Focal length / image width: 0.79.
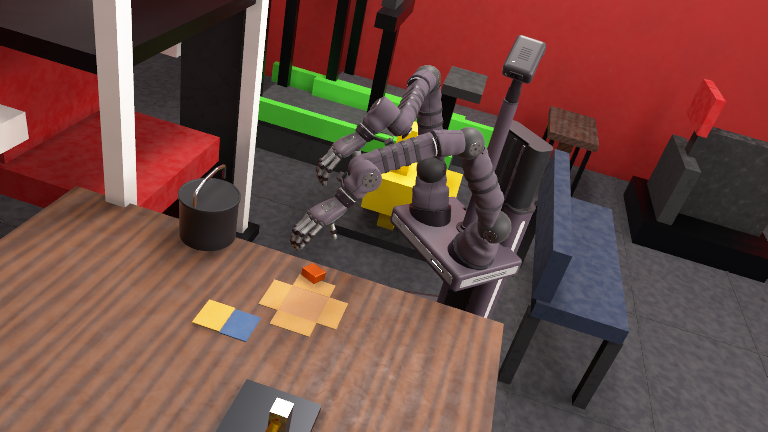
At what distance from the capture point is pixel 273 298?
5.927ft

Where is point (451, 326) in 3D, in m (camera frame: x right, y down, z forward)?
(0.207, 0.339, 1.867)

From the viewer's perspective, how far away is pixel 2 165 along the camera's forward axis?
2362 mm

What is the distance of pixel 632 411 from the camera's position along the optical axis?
9.492ft

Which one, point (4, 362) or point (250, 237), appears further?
point (250, 237)

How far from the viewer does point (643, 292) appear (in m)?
3.72

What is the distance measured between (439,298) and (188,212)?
127.3 centimetres

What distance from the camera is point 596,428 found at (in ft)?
9.06

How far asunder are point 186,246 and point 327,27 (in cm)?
342.6

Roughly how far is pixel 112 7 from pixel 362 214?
2201 millimetres

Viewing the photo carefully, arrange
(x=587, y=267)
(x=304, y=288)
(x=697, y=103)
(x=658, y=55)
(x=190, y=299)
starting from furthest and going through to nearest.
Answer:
(x=658, y=55), (x=697, y=103), (x=587, y=267), (x=304, y=288), (x=190, y=299)

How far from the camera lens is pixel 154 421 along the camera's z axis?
1403mm

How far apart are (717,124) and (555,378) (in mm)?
2762

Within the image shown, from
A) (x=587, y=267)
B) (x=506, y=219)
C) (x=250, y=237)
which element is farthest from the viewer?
(x=250, y=237)

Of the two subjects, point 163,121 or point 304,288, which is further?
point 163,121

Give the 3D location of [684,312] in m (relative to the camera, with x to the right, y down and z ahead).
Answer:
(1.797, 0.577, 3.637)

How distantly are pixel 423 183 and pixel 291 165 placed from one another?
1965 millimetres

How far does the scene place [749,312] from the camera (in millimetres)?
3775

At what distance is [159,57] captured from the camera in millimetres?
5145

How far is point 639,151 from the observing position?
4.83 meters

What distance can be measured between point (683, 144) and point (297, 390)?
366.6 cm

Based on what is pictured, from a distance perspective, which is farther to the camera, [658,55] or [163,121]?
[658,55]

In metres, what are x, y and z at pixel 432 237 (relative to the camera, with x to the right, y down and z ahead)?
(0.181, 0.080, 2.267)
